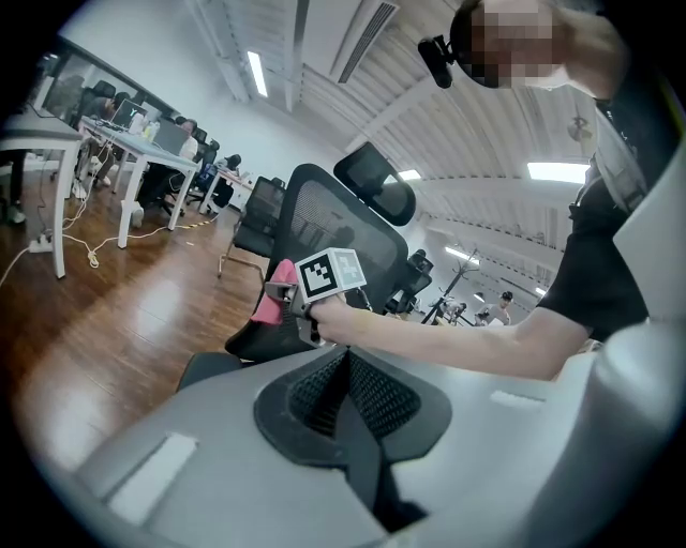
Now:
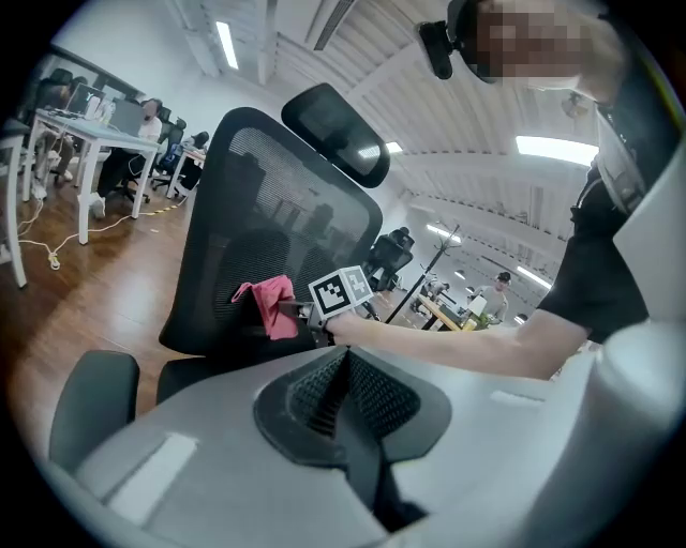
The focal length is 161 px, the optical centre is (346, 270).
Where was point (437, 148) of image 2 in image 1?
[454, 173]
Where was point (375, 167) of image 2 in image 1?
[405, 207]
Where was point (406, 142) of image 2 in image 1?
[425, 169]
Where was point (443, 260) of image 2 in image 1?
[462, 283]
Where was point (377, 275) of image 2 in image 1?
[397, 297]
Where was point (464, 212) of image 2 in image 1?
[482, 234]
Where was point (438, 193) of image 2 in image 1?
[456, 216]
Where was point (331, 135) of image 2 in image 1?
[370, 185]
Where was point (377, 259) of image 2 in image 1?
[397, 282]
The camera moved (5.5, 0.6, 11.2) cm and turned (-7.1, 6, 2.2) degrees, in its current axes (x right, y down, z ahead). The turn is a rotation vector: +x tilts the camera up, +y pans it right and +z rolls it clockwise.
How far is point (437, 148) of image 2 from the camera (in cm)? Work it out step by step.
Same point in image 1: (454, 173)
Lens distortion: too large to triangulate
Depth by eye ~ 205.2 cm
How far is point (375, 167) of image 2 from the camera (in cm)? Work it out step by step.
Same point in image 1: (405, 207)
Lens distortion: too large to triangulate
Depth by eye ~ 42.5 cm
